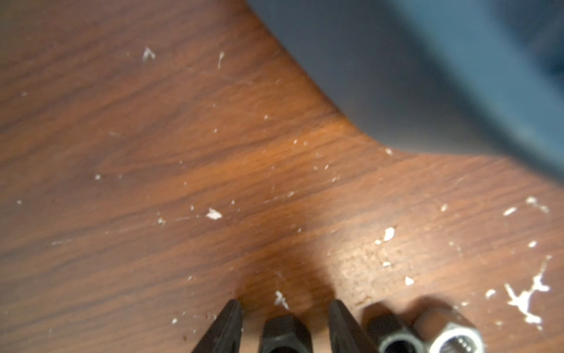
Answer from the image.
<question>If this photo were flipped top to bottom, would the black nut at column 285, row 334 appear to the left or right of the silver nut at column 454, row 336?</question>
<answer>left</answer>
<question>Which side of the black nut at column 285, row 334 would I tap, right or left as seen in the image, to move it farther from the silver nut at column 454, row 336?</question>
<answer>right</answer>
